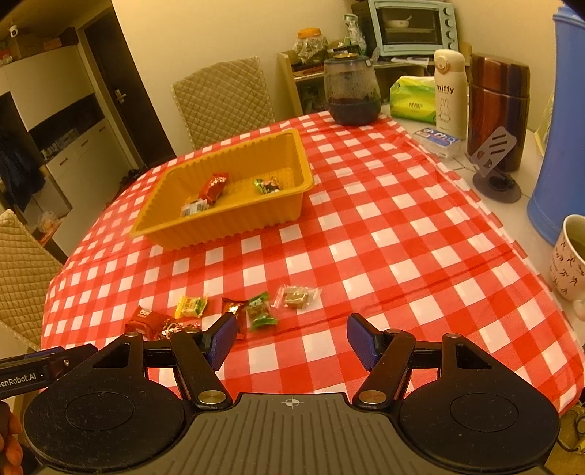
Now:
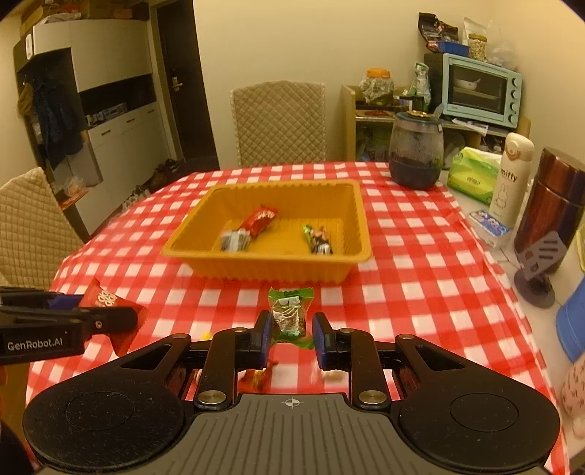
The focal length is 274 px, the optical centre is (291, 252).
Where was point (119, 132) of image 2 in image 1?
[76, 157]
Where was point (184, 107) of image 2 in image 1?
[133, 116]
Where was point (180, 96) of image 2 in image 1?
[128, 108]
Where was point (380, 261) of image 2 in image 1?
[332, 193]
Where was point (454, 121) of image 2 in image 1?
[393, 60]
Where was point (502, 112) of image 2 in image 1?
[440, 42]
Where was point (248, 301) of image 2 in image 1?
[215, 259]
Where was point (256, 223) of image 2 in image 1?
[211, 190]
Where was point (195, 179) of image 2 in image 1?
[153, 173]
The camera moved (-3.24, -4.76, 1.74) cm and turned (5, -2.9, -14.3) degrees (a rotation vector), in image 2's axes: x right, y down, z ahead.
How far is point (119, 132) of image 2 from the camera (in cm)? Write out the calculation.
Same point in image 1: (76, 157)
Lens distortion: too large to triangulate
Estimated depth ≈ 202.3 cm
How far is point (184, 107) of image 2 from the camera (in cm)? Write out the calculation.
Same point in image 1: (133, 116)
Lens distortion: too large to triangulate
Estimated depth ≈ 274.9 cm
